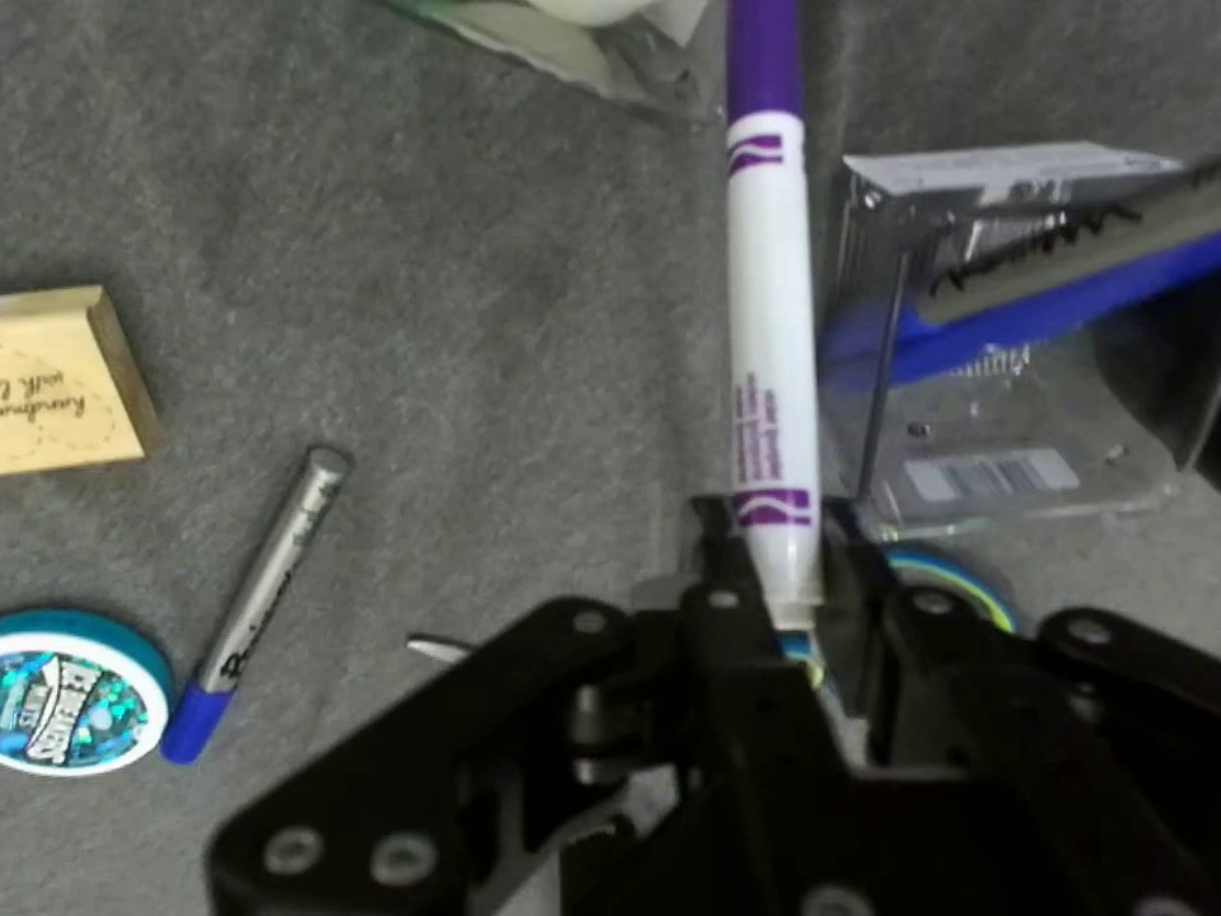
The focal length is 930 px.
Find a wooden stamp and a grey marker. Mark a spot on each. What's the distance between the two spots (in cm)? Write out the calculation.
Wooden stamp: at (36, 382), depth ≈ 27.2 cm
Grey marker: at (1149, 224), depth ≈ 20.1 cm
Offset across the image ≈ 28.5 cm
Depth offset = 27.2 − 20.1 = 7.1 cm
Distance = √(offset across the image² + depth offset²) = √(28.5² + 7.1²) = 29.4 cm
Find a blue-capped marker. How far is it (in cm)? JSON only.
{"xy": [265, 590], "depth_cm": 34.4}
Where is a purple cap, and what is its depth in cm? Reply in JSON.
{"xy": [765, 60], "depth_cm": 17.4}
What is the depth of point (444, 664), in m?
0.387
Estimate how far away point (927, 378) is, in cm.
31.0
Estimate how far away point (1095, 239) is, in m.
0.213
